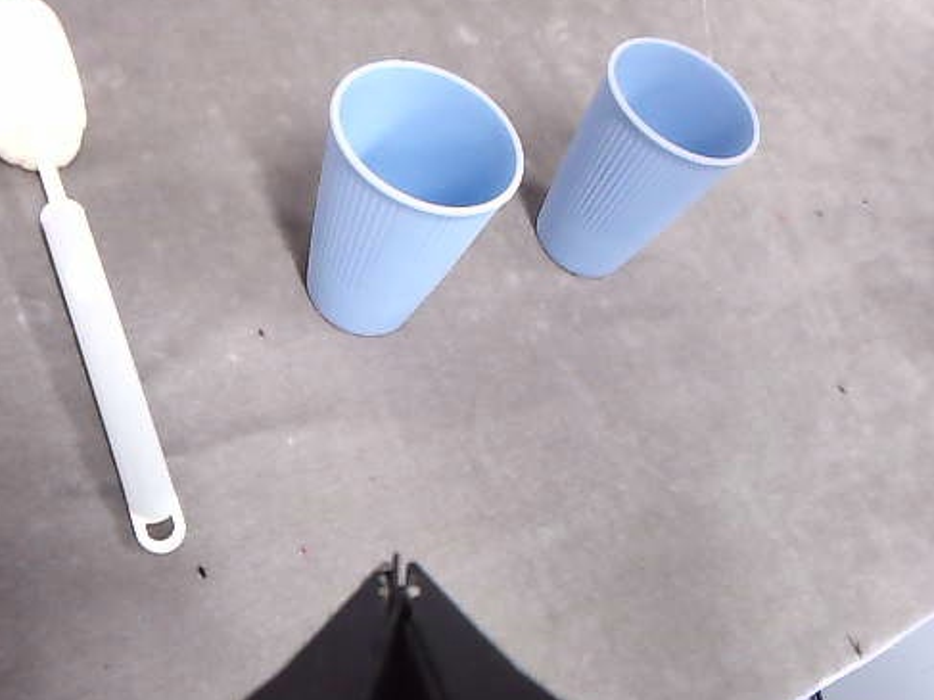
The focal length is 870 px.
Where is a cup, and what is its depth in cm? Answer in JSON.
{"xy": [424, 158], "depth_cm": 40.4}
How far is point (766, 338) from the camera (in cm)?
52.1
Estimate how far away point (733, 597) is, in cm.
42.5
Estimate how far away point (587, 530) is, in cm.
41.7
